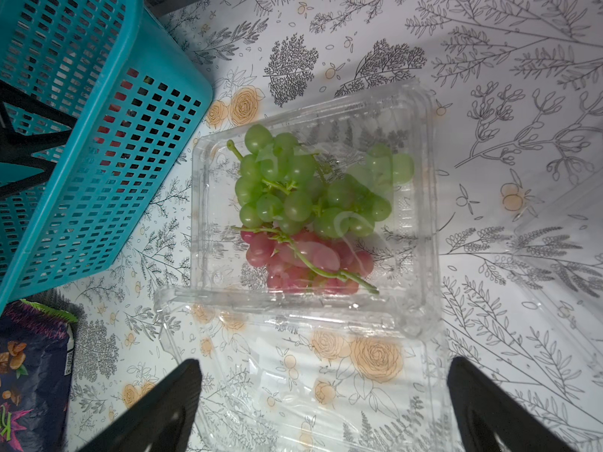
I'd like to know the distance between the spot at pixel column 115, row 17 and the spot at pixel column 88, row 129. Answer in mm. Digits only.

240

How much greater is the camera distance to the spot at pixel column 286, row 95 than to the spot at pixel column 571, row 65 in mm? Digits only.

103

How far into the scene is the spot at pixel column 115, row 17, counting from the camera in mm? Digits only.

354

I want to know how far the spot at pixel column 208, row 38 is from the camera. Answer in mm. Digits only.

304

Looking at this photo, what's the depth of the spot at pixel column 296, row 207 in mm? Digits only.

162

